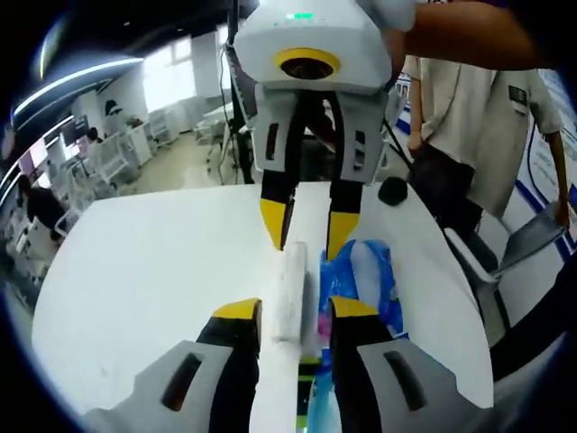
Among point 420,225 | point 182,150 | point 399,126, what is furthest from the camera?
point 182,150

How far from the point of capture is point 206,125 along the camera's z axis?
177.0 centimetres

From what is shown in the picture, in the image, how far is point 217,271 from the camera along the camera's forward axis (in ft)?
0.870

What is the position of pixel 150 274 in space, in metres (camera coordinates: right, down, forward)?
(-0.257, 0.106, 0.251)

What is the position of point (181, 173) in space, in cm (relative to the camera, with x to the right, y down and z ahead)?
(-154.9, -56.0, 221.2)

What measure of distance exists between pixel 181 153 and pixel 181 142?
2.666 feet

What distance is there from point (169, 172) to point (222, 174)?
1.028 m

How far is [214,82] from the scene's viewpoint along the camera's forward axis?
3.174 m

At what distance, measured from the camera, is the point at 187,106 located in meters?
3.259

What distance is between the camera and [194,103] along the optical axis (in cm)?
324.9

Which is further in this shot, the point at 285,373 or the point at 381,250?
the point at 381,250

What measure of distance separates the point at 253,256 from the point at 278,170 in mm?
191

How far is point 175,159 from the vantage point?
2.656 meters

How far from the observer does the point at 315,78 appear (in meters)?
0.070

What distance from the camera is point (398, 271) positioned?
25.3cm

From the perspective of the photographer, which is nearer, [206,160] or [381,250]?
[381,250]

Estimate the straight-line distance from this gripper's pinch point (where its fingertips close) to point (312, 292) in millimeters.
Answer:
129

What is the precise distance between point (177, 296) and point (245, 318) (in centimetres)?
22.3

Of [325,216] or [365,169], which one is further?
[325,216]

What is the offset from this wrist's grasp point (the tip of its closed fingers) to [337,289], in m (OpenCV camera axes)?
(0.046, 0.027, 0.060)

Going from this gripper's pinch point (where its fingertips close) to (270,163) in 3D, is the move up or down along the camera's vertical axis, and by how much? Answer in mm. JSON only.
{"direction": "up", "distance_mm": 87}

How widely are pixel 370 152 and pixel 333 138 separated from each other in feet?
0.165

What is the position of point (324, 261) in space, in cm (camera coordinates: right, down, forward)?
(3.5, 5.7, 22.6)

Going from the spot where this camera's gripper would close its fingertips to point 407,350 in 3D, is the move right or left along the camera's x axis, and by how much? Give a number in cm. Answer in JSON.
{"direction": "right", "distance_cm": 4.2}

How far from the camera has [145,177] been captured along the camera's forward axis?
227.2 centimetres

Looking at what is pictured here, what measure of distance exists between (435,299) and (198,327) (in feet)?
1.106

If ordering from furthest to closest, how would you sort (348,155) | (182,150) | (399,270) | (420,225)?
(182,150)
(420,225)
(399,270)
(348,155)
